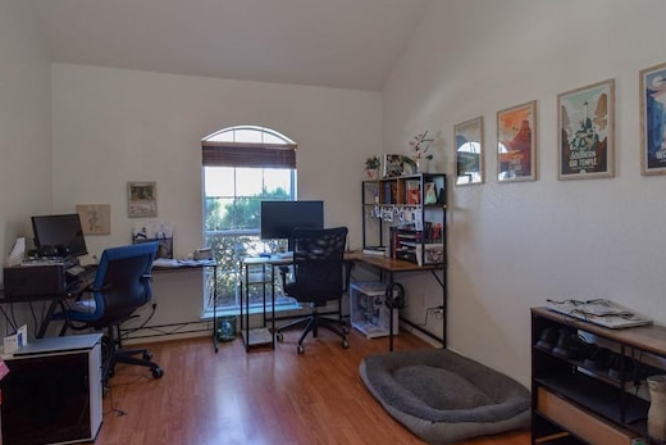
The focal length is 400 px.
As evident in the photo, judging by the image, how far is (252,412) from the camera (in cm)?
257

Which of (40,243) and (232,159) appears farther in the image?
(232,159)

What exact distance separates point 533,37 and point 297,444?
9.25 ft

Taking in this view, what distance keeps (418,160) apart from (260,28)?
6.11 feet

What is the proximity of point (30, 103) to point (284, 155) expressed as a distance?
2.17 meters

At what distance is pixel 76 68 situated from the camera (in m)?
3.51

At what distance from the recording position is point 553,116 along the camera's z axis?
2.40 m

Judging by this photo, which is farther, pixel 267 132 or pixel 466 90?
pixel 267 132

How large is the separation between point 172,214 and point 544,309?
3197 mm

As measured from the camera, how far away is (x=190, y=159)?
388 cm

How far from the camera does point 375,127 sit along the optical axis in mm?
4547

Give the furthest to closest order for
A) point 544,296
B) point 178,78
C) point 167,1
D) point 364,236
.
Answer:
1. point 364,236
2. point 178,78
3. point 167,1
4. point 544,296

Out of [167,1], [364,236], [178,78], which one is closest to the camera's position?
[167,1]

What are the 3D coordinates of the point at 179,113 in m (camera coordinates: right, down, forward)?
(-1.48, -1.06, 3.83)

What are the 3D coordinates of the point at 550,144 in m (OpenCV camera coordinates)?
(1.33, -0.48, 2.44)

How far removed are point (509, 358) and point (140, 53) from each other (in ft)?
12.7

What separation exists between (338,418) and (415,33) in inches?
132

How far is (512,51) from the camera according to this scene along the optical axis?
2674 millimetres

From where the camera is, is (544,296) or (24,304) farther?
(24,304)

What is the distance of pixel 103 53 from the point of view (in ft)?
11.3

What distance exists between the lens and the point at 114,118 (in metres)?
3.64

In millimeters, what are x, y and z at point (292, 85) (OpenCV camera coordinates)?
(-428, -1457, 4190)

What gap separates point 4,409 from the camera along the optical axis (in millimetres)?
2208
